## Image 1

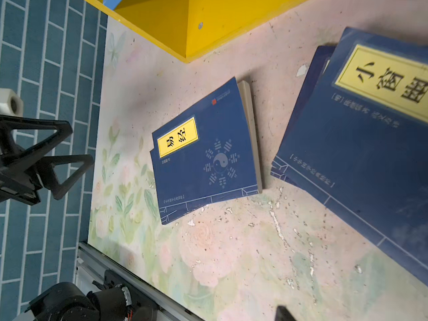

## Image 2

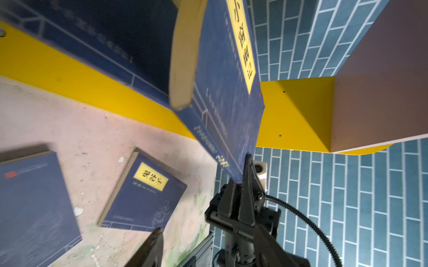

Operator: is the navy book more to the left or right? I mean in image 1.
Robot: right
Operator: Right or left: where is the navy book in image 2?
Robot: left
